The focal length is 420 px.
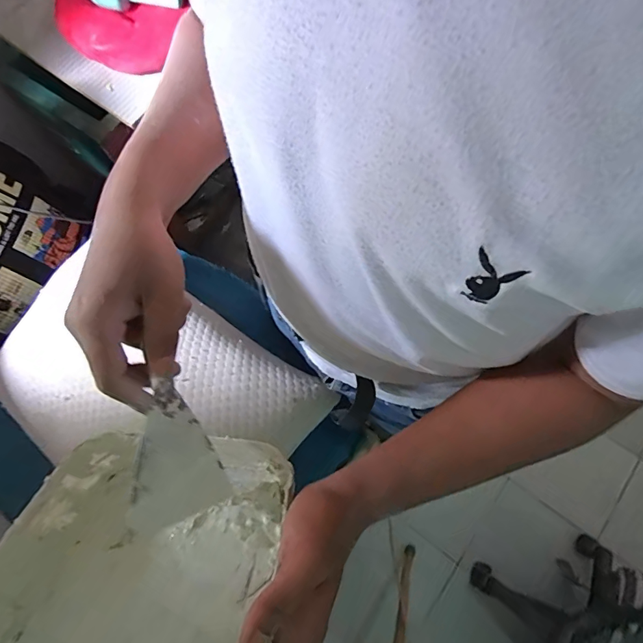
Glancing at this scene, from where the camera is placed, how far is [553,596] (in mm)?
1215

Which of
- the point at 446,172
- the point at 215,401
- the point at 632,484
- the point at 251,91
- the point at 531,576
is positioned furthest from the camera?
the point at 632,484

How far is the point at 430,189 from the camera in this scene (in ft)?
0.560

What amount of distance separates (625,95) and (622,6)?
0.023m

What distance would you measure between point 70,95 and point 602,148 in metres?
1.395

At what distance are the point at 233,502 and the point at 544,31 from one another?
0.344m

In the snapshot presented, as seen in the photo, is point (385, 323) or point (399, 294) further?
point (385, 323)

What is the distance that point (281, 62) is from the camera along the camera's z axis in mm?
191

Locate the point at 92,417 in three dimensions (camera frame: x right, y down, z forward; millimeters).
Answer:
(-317, 133, 582)

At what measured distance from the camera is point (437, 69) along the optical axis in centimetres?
14.6

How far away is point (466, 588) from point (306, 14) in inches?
59.57

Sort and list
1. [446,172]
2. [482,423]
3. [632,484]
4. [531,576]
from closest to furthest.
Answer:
[446,172] < [482,423] < [531,576] < [632,484]

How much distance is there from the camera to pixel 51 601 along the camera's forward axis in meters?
0.299

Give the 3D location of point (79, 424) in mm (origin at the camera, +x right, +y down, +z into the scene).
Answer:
(-336, 143, 584)

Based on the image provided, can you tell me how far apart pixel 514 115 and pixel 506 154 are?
12 mm

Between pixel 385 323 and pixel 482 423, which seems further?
pixel 482 423

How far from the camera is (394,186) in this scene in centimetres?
18.1

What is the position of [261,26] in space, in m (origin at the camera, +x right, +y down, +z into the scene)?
(-0.027, -0.133, 0.189)

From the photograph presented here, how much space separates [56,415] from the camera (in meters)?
0.600

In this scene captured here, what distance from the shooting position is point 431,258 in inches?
7.58

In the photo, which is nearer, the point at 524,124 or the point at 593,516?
the point at 524,124

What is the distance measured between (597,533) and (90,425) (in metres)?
1.456

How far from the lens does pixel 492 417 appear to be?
0.320m
